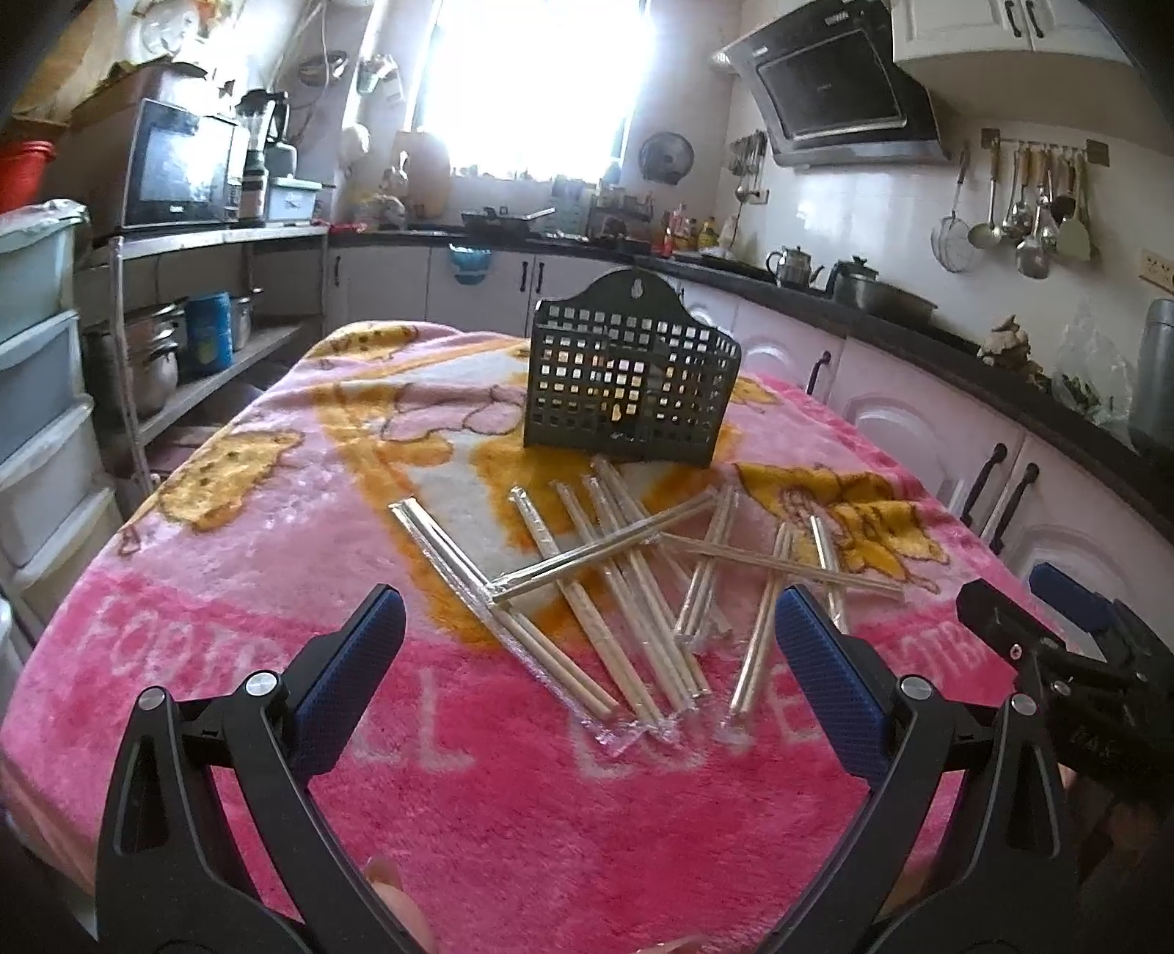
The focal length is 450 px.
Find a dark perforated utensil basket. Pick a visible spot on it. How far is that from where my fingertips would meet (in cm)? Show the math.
Where the fingertips would meet: at (585, 586), depth ≈ 13.1 cm
Dark perforated utensil basket: at (630, 382), depth ≈ 37.5 cm
Forward = object depth − fingertip depth = 37.5 − 13.1 = 24.4 cm
Right of the fingertips ≈ 3.7 cm
Down from the fingertips ≈ -10.7 cm
Straight-line distance = √(forward² + right² + down²) = √(24.4² + 3.7² + (-10.7)²) = 26.9 cm
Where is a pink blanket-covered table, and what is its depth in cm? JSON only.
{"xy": [219, 573], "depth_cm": 19.0}
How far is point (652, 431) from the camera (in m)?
0.392
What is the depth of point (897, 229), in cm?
100.2
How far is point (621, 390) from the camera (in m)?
0.385
